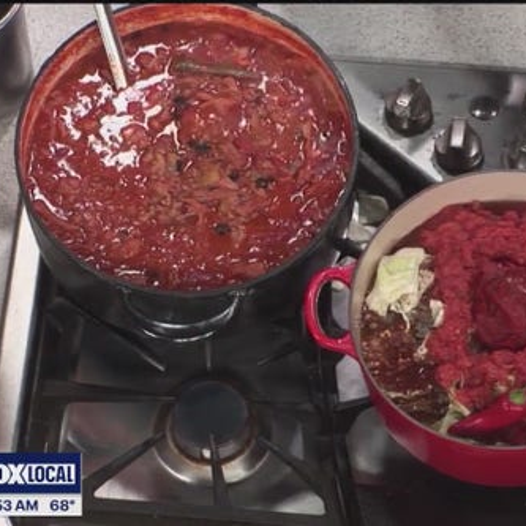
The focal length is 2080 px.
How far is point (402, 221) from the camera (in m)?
1.814
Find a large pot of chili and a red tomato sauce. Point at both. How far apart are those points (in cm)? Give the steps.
Large pot of chili: at (506, 326), depth ≈ 173.7 cm
Red tomato sauce: at (188, 158), depth ≈ 188.7 cm
Difference across the image ≈ 31.6 cm
Depth difference = 188.7 − 173.7 = 15.0 cm
Distance = √(difference across the image² + depth difference²) = √(31.6² + 15.0²) = 35.0 cm
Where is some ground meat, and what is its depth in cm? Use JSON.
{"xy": [507, 316], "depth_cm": 173.7}
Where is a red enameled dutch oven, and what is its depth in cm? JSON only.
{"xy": [506, 455], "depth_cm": 170.4}
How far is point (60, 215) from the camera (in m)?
1.867
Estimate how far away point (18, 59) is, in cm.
198.6
